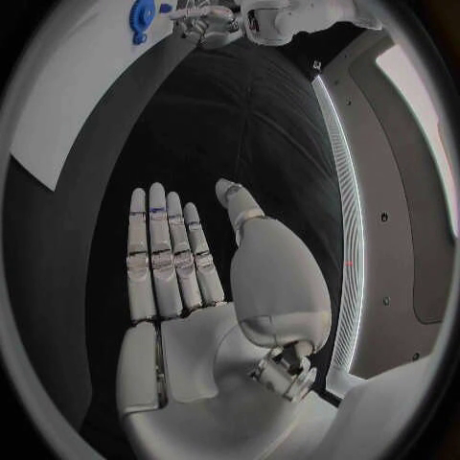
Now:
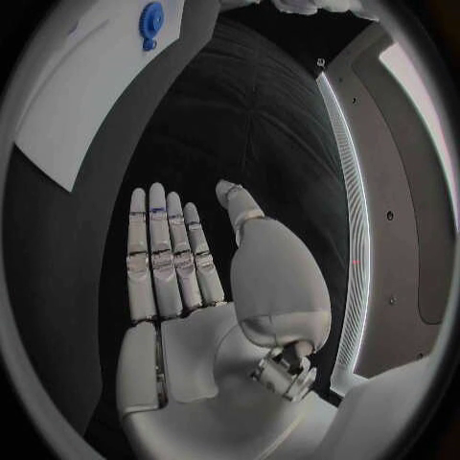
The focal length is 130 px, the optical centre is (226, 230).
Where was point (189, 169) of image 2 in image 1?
[181, 168]
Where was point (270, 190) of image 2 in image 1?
[265, 191]
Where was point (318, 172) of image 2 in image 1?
[313, 173]
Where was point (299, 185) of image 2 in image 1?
[294, 186]
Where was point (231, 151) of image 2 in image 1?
[225, 151]
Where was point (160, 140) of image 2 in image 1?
[152, 138]
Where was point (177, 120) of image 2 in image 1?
[170, 118]
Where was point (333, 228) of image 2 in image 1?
[328, 229]
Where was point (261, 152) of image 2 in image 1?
[255, 153]
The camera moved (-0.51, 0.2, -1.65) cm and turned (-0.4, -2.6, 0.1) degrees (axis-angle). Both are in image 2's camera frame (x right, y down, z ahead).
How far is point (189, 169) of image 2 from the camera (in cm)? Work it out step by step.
In image 1: (181, 168)
Lens distortion: too large to triangulate
Estimated depth ≈ 56.3 cm
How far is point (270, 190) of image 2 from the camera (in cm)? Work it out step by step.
In image 1: (265, 191)
Lens distortion: too large to triangulate
Estimated depth ≈ 71.1 cm
